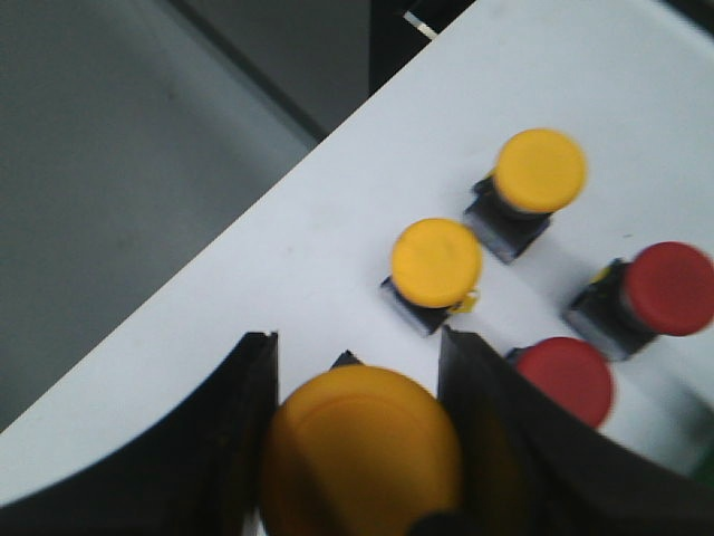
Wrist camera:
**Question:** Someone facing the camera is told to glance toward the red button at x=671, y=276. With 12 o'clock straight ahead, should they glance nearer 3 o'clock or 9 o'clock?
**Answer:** 9 o'clock

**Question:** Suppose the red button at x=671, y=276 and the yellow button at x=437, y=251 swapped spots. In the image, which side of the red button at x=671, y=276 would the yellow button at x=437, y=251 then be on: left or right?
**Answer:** right

